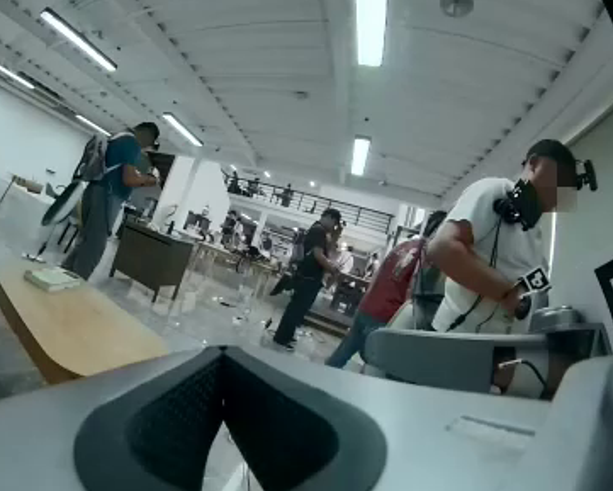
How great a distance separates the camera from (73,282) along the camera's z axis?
35.21 inches

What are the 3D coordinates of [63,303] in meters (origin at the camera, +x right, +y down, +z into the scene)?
(-0.942, 0.270, 0.723)

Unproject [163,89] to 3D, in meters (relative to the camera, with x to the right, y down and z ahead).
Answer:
(-2.073, -2.454, 3.105)

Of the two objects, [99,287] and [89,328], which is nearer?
[89,328]

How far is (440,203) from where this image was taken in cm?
488.4

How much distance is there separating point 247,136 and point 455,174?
3.53m

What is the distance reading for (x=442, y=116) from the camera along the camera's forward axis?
2644 mm

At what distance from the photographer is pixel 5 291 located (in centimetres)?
52.2

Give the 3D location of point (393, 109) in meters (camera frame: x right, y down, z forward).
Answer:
(1.052, -1.488, 2.776)

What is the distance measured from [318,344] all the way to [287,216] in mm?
2291

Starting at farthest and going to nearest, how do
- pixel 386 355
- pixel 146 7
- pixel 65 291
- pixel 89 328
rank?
1. pixel 146 7
2. pixel 65 291
3. pixel 89 328
4. pixel 386 355

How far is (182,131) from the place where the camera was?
382.8 centimetres

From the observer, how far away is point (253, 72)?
2532 millimetres

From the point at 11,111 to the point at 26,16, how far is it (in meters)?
2.16

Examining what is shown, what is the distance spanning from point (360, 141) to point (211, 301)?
2.83 meters

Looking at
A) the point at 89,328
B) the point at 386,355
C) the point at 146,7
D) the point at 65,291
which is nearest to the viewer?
the point at 386,355

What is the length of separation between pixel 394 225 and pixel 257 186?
2.76m

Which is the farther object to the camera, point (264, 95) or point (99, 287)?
point (264, 95)

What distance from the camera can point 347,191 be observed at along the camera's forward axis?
5.02m

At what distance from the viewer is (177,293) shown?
3.00m

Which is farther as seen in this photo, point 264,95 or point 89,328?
point 264,95

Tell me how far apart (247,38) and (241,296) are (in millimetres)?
3642

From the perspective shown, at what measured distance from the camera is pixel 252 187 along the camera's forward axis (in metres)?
4.69
